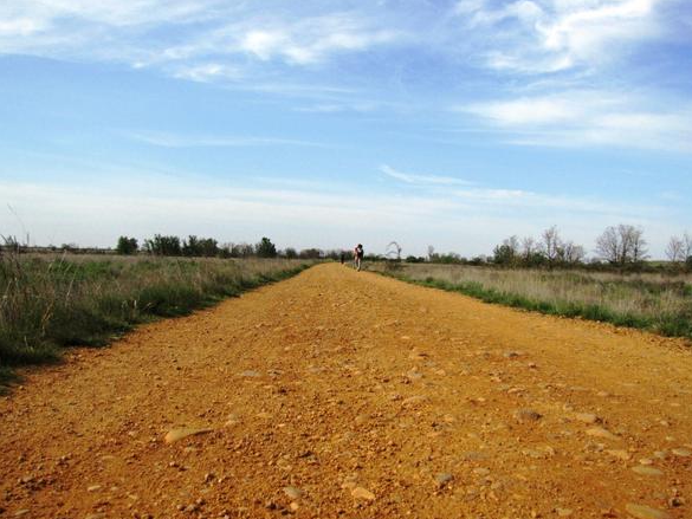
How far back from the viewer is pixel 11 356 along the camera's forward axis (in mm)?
5780

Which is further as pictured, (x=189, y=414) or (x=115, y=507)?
(x=189, y=414)

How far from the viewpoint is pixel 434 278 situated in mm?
26509

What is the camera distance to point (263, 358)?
6286 mm

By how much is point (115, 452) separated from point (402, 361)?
136 inches

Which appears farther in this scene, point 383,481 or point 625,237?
point 625,237

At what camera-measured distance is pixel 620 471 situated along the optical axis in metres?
3.04

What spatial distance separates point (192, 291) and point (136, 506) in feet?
35.1

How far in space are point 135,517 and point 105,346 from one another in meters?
4.98

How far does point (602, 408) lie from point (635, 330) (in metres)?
5.77

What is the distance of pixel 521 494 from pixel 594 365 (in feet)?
12.4

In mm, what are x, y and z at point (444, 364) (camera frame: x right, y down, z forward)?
(1122, 1204, 5836)

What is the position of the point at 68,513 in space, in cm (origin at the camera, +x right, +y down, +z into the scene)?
(-140, 128, 261)

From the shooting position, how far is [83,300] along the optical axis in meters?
8.46

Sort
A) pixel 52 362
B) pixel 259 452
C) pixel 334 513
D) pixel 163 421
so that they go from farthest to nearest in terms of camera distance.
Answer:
pixel 52 362 → pixel 163 421 → pixel 259 452 → pixel 334 513

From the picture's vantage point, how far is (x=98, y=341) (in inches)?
286

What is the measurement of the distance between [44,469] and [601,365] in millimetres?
5625

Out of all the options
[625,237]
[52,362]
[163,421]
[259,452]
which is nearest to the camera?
[259,452]

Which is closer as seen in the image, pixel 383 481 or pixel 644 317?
pixel 383 481

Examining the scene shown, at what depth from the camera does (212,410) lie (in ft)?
13.9

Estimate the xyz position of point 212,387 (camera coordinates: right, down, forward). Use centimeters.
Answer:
(-129, 124, 499)

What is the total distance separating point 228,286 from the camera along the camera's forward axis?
1768cm

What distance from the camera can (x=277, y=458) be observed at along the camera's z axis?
3.28 metres
